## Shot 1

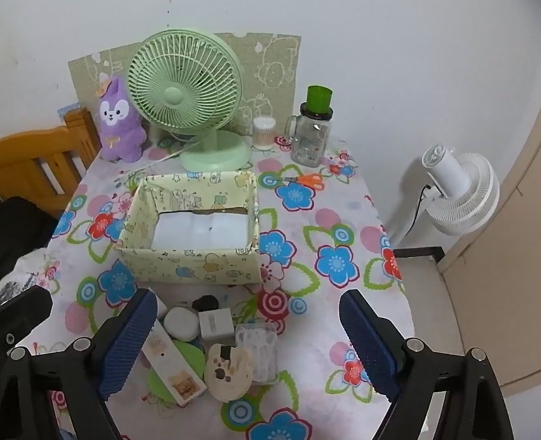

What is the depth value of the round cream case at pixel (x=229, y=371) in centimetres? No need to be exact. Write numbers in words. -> Twenty-seven centimetres.
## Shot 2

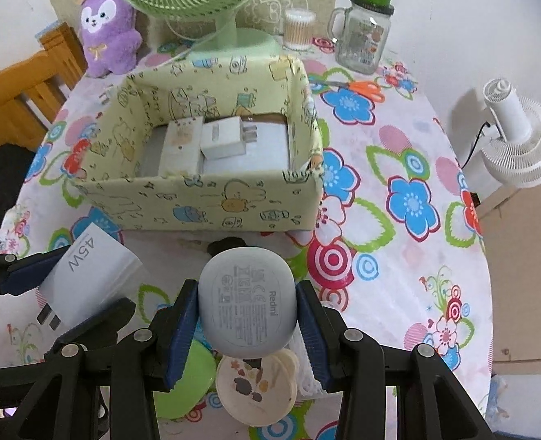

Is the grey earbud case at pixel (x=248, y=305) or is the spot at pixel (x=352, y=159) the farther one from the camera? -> The spot at pixel (x=352, y=159).
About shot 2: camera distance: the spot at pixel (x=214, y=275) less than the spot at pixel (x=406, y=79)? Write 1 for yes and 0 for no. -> 1
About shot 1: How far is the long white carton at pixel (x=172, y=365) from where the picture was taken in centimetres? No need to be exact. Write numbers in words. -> Twenty-six centimetres.
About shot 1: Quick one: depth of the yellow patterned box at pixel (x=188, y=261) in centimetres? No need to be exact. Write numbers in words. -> Thirty-one centimetres.
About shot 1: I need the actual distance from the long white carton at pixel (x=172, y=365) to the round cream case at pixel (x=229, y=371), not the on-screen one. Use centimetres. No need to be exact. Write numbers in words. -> Seven centimetres.
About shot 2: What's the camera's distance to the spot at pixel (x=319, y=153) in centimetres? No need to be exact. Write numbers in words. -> Seventeen centimetres.
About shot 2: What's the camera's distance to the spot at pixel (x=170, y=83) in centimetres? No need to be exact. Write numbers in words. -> Twenty-three centimetres.
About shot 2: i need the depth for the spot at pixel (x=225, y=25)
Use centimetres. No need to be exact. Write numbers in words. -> Thirty-one centimetres.
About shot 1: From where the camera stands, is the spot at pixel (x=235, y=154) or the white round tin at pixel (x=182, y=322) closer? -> The white round tin at pixel (x=182, y=322).
